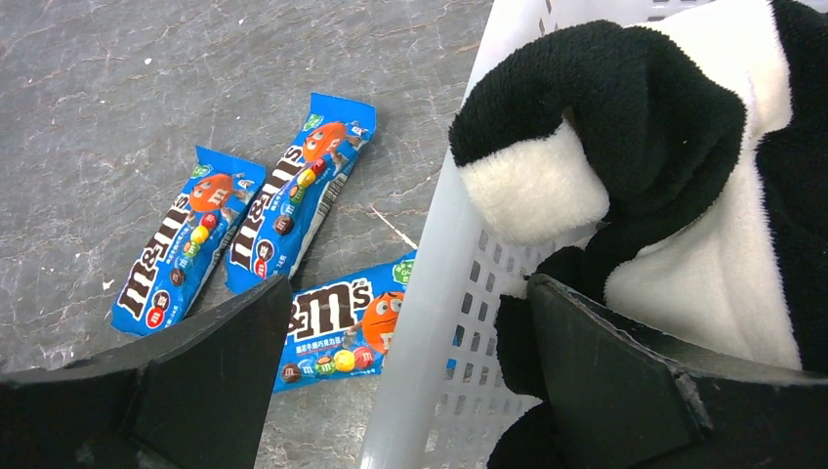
**Question:** Is the basket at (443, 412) left or right of the gripper, and by how much?
**Answer:** 1.1 centimetres to the right

**Question:** Find the distance between the basket and the camera.
**Answer:** 12.6 centimetres

